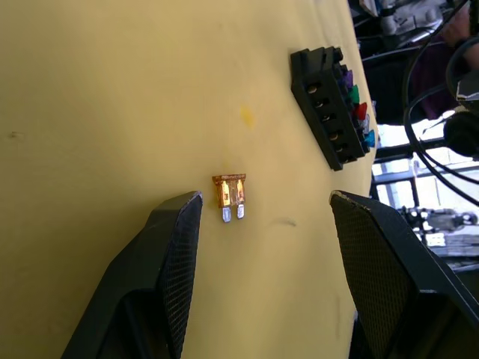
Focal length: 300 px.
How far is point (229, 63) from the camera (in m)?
0.135
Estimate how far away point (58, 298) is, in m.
0.062
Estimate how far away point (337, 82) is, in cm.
20.1
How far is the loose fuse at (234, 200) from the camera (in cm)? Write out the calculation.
Actual span ≈ 1.8 cm
Edges: (228, 174), (239, 218)
Span in the image = √((239 − 228)² + (218 − 174)²) = 45 px
Depth = focal length × actual span / span in the image = 300 × 1.8 / 45 = 12.0 cm
